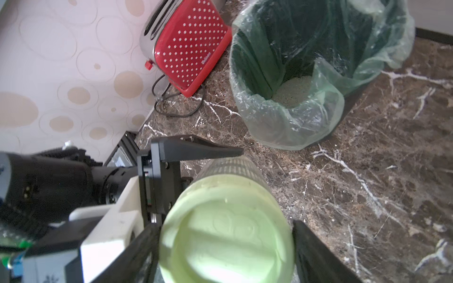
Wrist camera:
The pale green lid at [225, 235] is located 0.3 in from the end effector's fingertips.
